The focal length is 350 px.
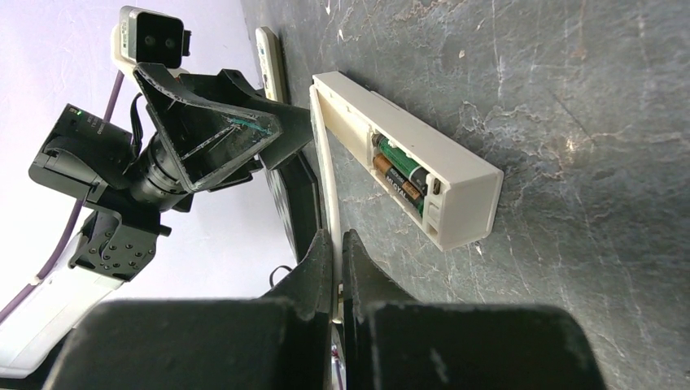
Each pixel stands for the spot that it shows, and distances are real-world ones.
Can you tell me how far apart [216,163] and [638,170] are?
234 mm

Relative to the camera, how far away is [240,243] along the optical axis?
83.7 centimetres

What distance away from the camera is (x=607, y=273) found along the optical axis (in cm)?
9.1

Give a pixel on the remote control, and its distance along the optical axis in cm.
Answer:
(456, 191), 11.2 cm

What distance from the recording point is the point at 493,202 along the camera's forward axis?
122mm

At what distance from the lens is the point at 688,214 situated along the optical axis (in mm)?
71

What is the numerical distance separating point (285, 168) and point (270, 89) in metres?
0.097

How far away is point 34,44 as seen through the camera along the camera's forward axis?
2.087 feet

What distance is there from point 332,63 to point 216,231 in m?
0.653

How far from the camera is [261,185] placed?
32.37 inches

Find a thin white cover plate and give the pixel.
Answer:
[324, 183]

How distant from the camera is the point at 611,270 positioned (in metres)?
0.090

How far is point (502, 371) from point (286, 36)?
15.60 inches

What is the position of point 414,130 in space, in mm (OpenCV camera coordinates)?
(29, -27, 145)

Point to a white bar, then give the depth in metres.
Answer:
(268,50), 0.391 metres

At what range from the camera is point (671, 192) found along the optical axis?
7.3cm

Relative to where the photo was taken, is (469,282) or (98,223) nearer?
(469,282)

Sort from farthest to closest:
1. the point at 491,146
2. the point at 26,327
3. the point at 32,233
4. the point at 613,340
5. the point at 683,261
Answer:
the point at 32,233 > the point at 26,327 > the point at 491,146 > the point at 613,340 > the point at 683,261

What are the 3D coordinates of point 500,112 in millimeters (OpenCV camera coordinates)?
(50, -27, 113)

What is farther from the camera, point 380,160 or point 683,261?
point 380,160
